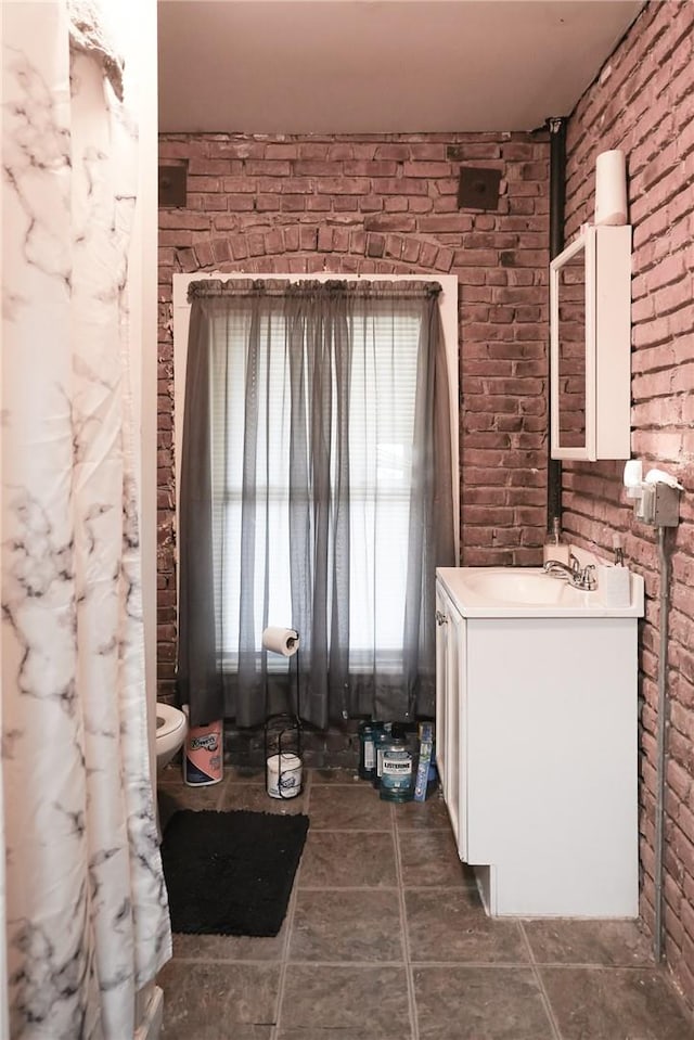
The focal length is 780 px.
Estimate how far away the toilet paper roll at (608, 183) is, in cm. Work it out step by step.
Edges: (611, 150), (610, 226)
Physical size ≈ 24.3 cm
Size in pixels = sqrt((611 - 610)^2 + (226 - 150)^2) = 76 px
Depth = focal length * physical size / size in pixels = 780 * 24.3 / 76 = 249.4 cm
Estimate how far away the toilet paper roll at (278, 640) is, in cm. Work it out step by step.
Edges: (262, 642), (299, 642)
Physical size ≈ 15.6 cm
Size in pixels = 299 - 262 = 37 px
Depth = focal length * physical size / size in pixels = 780 * 15.6 / 37 = 328.9 cm
